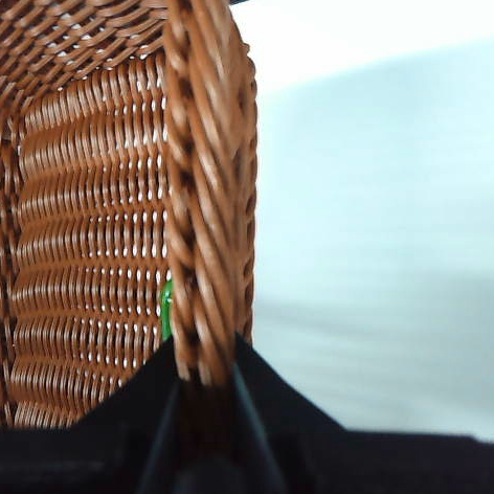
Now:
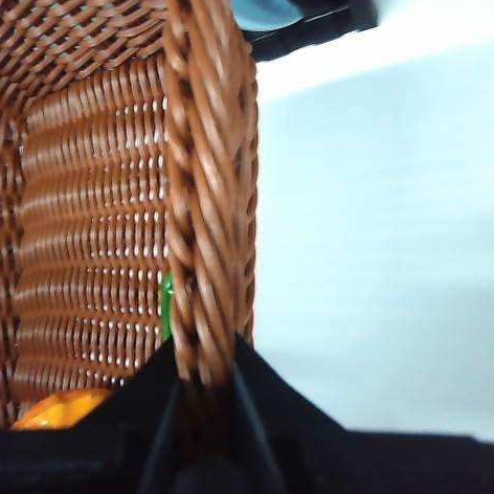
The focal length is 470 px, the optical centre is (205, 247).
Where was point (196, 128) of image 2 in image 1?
moved
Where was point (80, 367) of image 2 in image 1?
moved
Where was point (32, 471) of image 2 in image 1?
on the gripper
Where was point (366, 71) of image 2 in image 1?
out of view
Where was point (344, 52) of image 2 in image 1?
out of view
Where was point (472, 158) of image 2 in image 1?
out of view
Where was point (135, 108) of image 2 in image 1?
moved
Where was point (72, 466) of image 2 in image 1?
on the gripper
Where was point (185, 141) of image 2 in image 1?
moved
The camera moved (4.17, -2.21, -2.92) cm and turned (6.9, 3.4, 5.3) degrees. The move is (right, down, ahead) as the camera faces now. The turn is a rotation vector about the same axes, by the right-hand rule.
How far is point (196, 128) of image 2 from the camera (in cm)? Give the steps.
Match in image 1: it moved, so can't triangulate
Depth ≈ 10.5 cm
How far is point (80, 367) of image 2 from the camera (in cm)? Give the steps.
Match in image 1: it moved, so can't triangulate
Depth ≈ 22.3 cm
